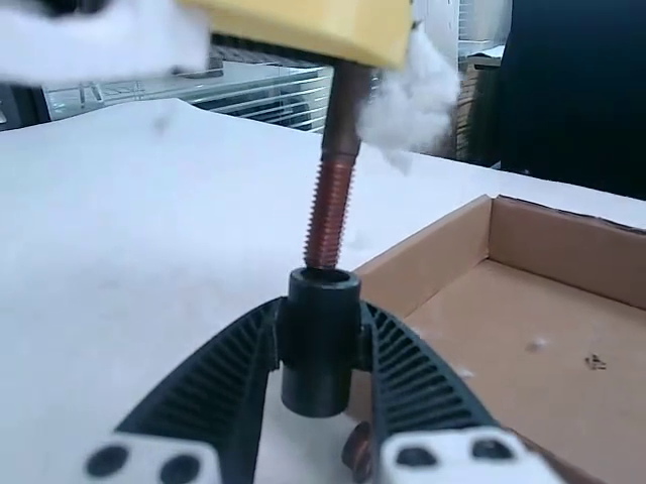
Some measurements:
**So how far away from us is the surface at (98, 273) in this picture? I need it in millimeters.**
261

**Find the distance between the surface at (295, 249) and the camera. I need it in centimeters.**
29.2

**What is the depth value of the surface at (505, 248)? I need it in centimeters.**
26.3

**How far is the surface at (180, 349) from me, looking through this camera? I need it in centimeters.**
20.9

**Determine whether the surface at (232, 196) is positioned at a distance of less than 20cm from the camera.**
No.

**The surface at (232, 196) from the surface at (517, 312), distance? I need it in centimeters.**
23.0

